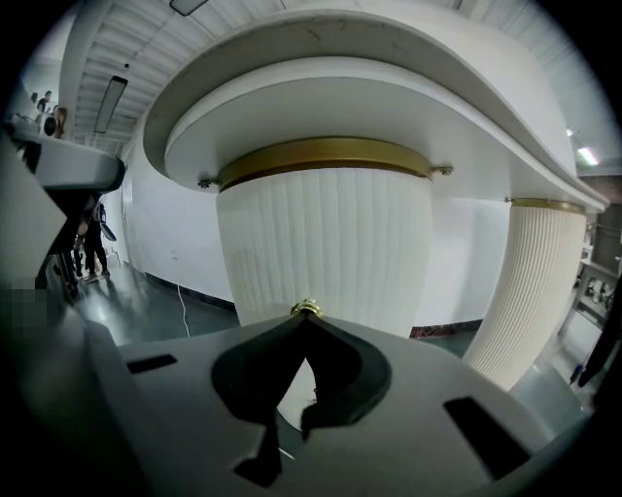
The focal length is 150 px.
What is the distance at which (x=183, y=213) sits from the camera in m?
0.868

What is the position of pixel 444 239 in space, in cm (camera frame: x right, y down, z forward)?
(58.6, -2.2, 50.9)

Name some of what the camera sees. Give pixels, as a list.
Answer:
- small gold knob (308, 307)

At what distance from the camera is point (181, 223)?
0.896m

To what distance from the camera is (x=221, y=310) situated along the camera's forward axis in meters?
0.928

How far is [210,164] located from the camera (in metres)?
0.134

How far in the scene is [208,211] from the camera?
79.7cm

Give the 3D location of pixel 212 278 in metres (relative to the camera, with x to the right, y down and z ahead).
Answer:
(-0.698, 0.240, 0.913)

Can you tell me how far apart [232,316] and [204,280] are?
0.355 m

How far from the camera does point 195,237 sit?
0.877 metres

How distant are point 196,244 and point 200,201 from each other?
30.7cm

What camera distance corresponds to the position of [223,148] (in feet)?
0.369

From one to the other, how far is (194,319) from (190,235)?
0.606 meters

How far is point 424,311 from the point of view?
1.945ft

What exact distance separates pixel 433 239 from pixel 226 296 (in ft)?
4.089
